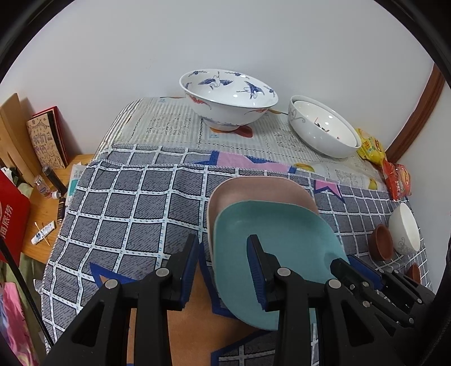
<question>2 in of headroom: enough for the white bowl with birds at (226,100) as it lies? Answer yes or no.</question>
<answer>no</answer>
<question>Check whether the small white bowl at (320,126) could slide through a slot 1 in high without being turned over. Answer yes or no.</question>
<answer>no</answer>
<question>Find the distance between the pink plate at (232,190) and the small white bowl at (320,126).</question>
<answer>approx. 14.1 in</answer>
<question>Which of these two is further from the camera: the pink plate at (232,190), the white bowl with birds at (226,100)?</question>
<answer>the white bowl with birds</answer>
